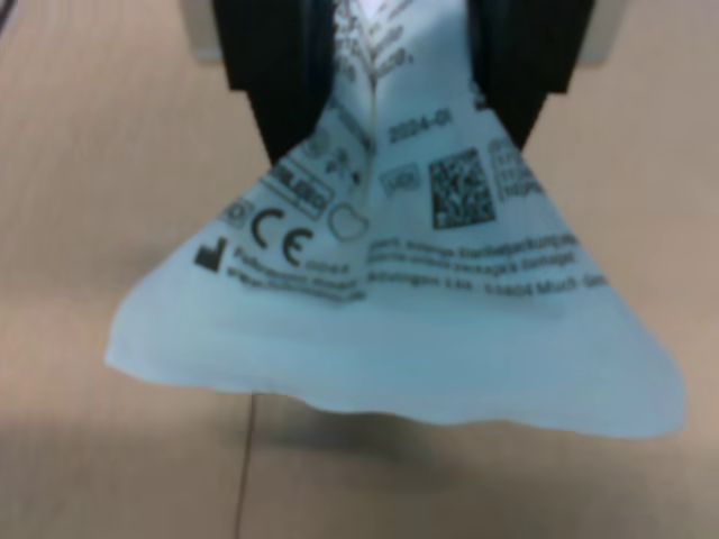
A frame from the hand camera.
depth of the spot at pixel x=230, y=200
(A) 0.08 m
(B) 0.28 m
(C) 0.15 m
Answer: C
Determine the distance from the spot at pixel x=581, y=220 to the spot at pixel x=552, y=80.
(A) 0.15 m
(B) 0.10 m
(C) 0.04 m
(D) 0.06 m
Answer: D
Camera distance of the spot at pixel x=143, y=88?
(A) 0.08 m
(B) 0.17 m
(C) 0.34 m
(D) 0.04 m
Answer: B
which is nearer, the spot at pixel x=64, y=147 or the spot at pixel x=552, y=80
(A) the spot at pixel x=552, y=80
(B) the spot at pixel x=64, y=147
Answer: A
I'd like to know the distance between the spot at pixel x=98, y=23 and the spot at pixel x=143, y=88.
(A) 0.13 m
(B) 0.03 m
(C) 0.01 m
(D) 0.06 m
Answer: B
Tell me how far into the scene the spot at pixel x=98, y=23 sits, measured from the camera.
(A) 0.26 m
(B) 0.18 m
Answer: B
